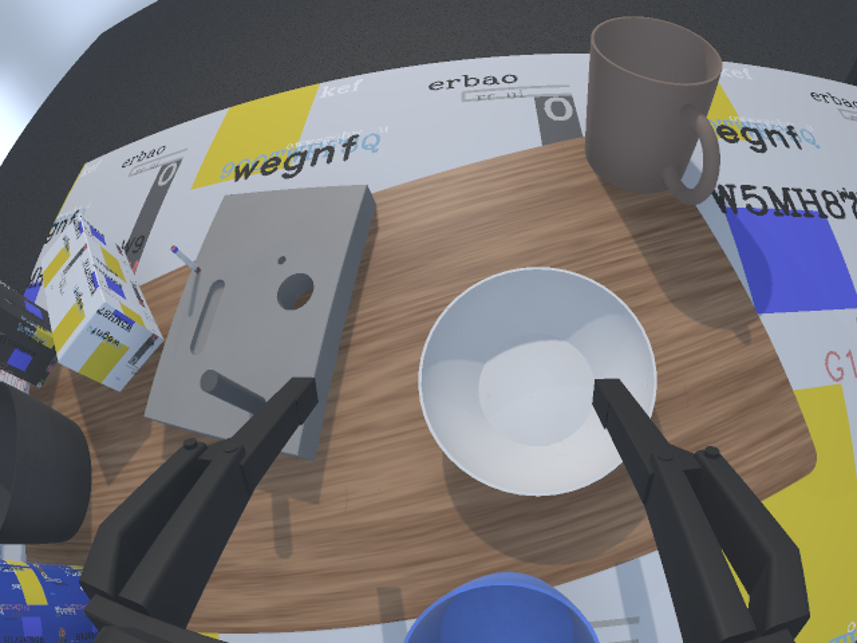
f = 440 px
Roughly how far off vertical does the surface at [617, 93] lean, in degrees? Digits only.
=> 0
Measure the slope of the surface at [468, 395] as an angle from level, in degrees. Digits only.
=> 38
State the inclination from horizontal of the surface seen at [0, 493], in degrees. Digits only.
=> 83
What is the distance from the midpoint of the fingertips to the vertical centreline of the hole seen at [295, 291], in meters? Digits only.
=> 0.131
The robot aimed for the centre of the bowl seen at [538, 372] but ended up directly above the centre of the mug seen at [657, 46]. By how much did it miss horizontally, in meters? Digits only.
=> 0.192
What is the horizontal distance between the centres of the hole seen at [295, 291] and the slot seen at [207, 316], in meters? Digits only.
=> 0.068
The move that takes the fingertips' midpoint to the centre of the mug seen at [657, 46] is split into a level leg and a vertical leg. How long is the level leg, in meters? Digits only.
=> 0.226
